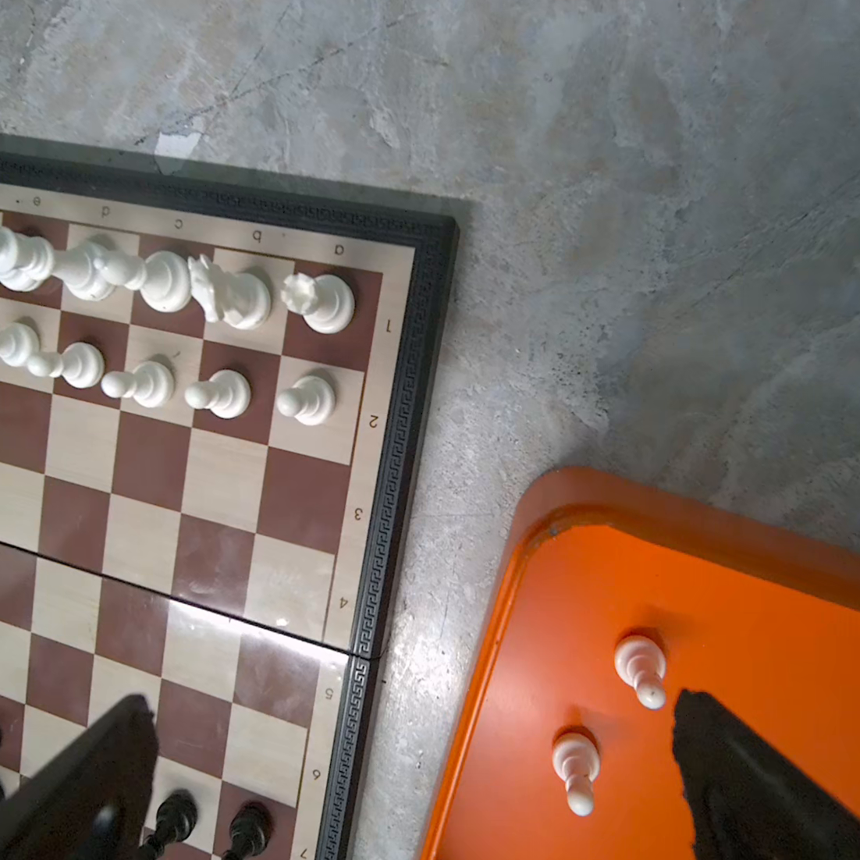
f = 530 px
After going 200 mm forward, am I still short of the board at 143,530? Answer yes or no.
no

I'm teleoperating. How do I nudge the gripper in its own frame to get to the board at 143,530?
left 10.1 cm, down 3.8 cm, forward 10.3 cm

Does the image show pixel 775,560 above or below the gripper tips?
above

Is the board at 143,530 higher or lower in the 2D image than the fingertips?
higher

